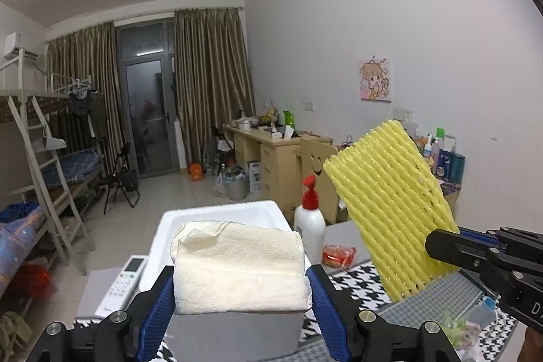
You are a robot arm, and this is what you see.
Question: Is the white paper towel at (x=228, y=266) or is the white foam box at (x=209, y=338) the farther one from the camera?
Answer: the white foam box

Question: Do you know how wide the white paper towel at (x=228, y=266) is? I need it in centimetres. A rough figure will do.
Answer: roughly 4 centimetres

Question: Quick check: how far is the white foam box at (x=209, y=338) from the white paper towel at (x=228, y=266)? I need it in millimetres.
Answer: roughly 181 millimetres

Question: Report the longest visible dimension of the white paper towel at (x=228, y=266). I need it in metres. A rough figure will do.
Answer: roughly 0.07 metres

